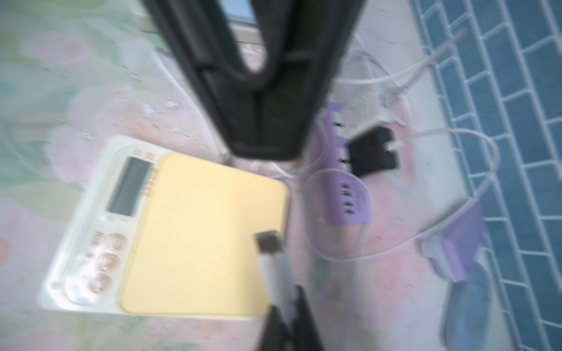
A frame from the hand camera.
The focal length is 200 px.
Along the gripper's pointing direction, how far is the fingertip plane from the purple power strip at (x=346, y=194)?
168 mm
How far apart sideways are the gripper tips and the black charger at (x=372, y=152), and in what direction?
right: 105 mm
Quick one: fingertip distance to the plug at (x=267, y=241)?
30 mm
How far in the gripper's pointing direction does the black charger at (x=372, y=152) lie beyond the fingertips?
164 mm
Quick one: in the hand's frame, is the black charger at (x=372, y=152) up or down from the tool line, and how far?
up: 12 mm
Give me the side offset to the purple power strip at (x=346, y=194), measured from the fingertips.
right: 83 mm
